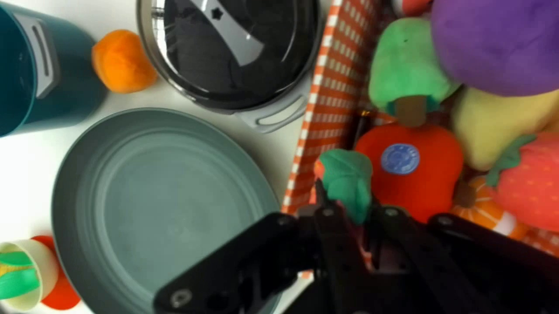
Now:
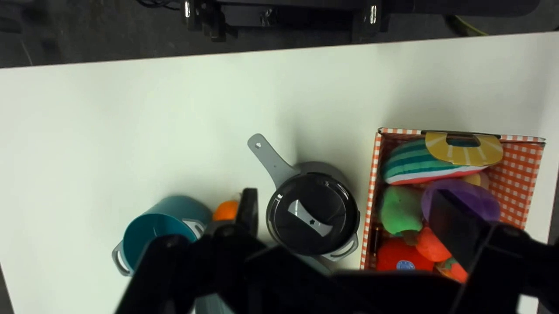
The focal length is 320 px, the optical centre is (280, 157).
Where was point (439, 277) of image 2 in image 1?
on the gripper
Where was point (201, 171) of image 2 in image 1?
out of view
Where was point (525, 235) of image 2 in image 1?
on the gripper
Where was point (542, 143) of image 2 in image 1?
out of view
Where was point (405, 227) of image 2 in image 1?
[416, 74]
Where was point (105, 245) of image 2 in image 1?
out of view
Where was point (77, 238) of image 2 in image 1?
out of view
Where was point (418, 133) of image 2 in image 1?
out of view
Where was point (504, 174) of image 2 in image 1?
out of view
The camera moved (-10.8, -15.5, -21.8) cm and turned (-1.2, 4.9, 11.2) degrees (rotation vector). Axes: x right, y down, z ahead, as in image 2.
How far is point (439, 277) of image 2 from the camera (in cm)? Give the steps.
Match in image 1: it moves with the camera, so can't triangulate
Estimated depth: about 9.4 cm
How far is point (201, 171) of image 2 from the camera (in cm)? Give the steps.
Match in image 1: out of view, so can't triangulate
Estimated depth: about 50.5 cm
